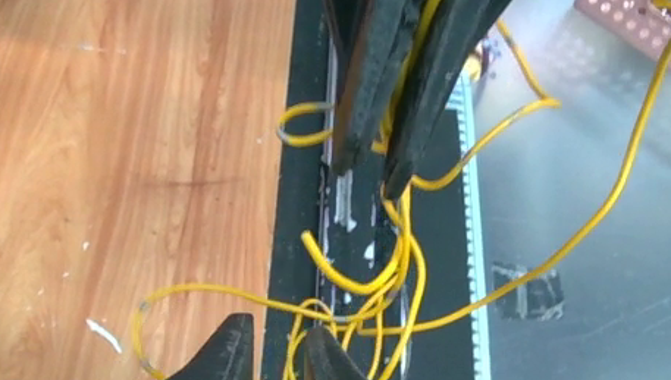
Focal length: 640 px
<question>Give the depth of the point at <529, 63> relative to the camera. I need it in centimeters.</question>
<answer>Approx. 63.7 centimeters</answer>
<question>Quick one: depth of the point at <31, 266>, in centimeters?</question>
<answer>Approx. 43.3 centimeters</answer>
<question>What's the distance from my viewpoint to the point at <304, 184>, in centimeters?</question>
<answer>Approx. 52.5 centimeters</answer>
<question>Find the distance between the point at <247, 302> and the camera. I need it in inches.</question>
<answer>Approx. 17.9 inches</answer>
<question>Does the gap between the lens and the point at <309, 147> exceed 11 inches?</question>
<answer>Yes</answer>
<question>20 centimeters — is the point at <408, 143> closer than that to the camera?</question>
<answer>Yes</answer>
